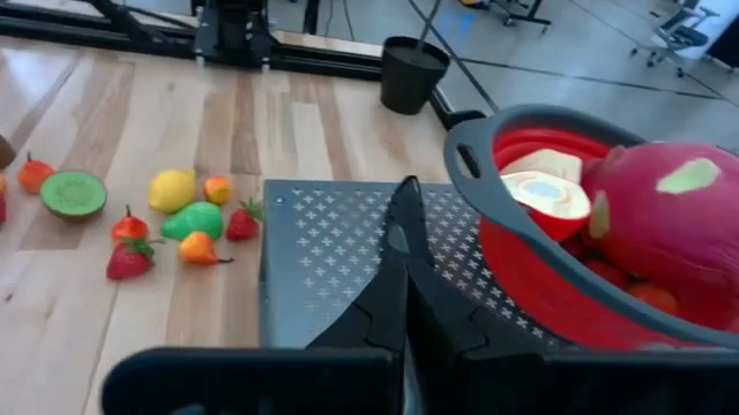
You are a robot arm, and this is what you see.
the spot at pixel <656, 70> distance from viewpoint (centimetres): 475
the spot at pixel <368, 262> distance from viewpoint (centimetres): 25
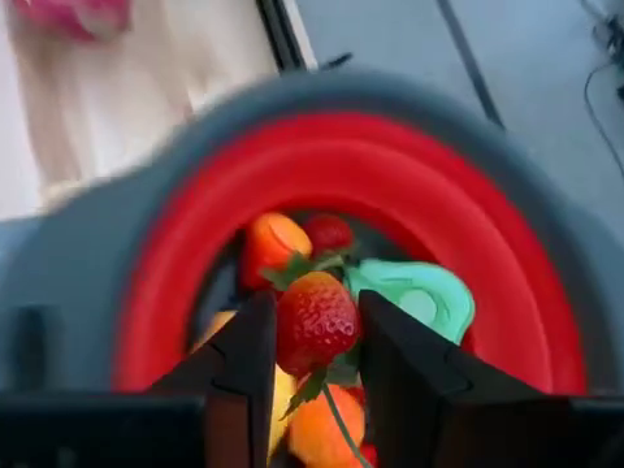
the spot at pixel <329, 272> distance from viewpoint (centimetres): 19
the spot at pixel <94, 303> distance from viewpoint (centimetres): 10
